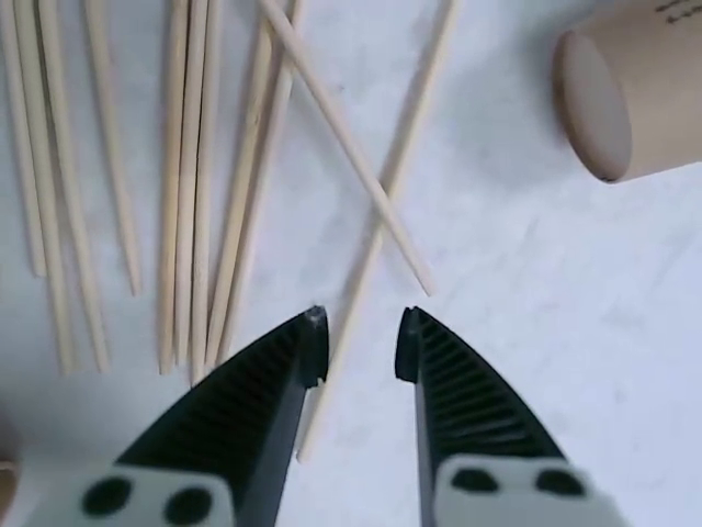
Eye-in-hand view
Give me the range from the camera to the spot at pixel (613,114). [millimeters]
153 mm
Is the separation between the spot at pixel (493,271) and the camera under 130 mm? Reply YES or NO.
NO
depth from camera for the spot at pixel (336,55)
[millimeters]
183 mm
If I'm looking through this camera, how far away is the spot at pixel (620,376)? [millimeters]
216 mm
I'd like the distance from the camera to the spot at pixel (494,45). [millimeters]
187 mm
